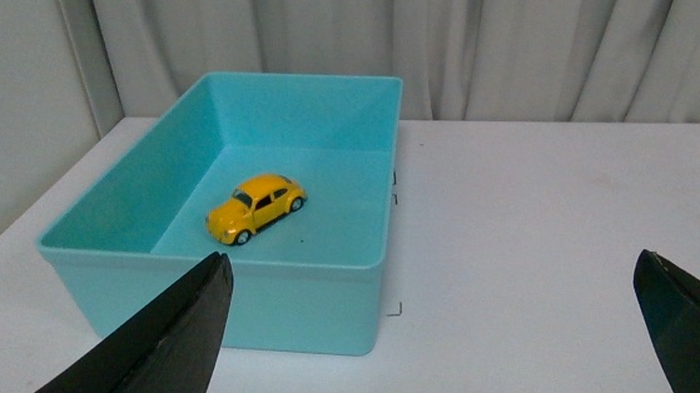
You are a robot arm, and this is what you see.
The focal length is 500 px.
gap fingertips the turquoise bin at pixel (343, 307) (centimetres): 25.8
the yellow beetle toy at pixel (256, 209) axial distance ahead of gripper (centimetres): 30.0
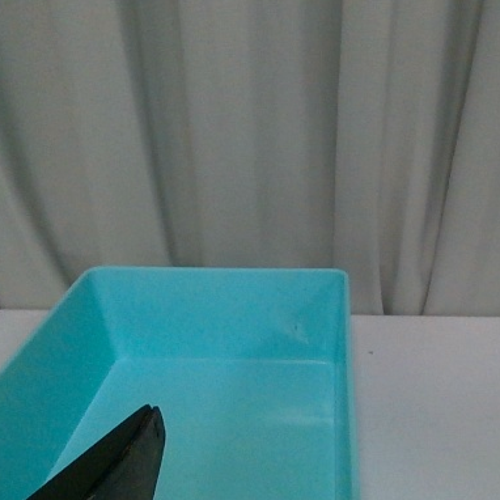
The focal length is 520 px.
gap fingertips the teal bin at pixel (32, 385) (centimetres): 37.3
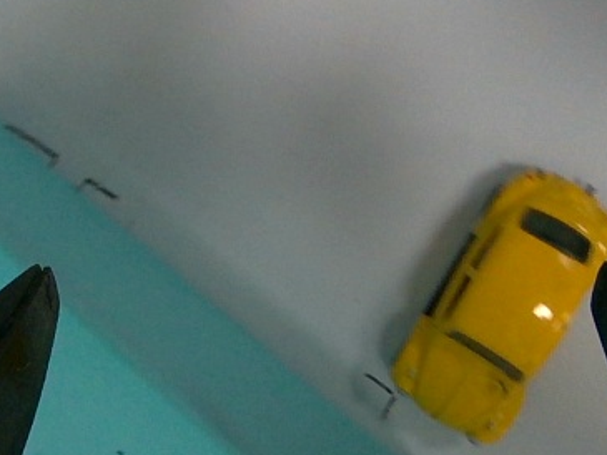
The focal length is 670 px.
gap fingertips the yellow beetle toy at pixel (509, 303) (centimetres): 14.9
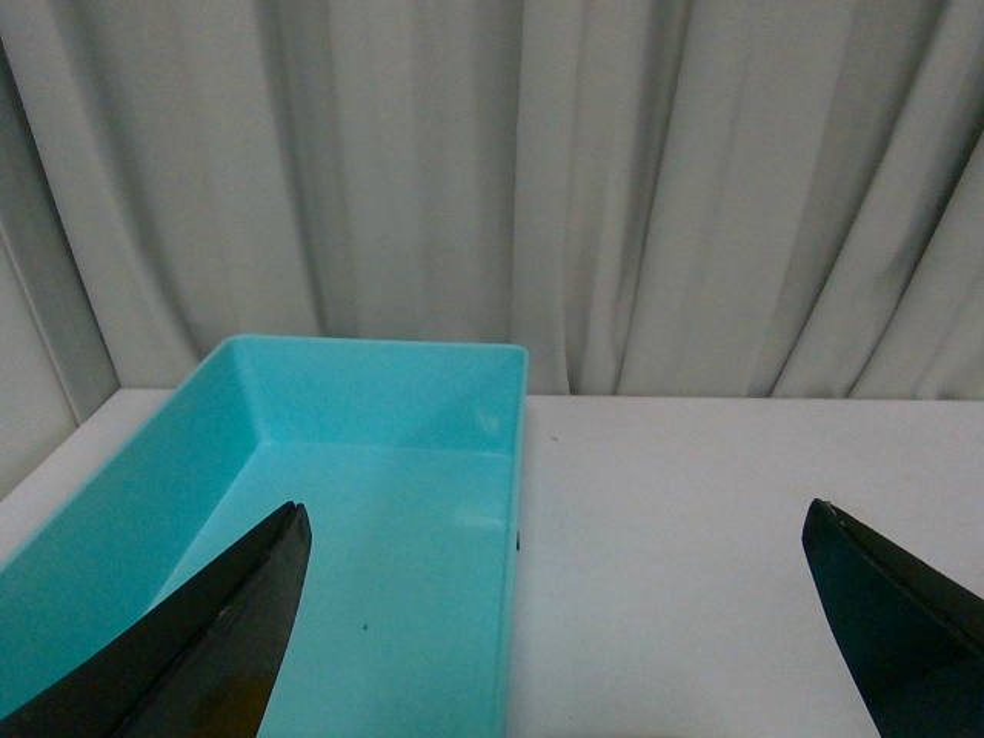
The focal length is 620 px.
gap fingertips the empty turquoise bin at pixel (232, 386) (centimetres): 44.7
